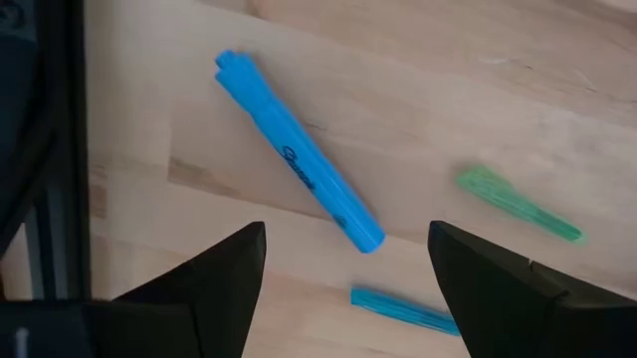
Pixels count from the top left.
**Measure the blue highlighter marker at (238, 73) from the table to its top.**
roughly 1.7 centimeters

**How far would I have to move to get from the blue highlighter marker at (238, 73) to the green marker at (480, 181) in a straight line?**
roughly 13.6 centimeters

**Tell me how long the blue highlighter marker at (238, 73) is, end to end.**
roughly 12.2 centimeters

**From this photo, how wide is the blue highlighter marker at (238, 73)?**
roughly 1.5 centimeters

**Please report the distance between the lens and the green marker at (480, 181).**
roughly 17.5 centimeters

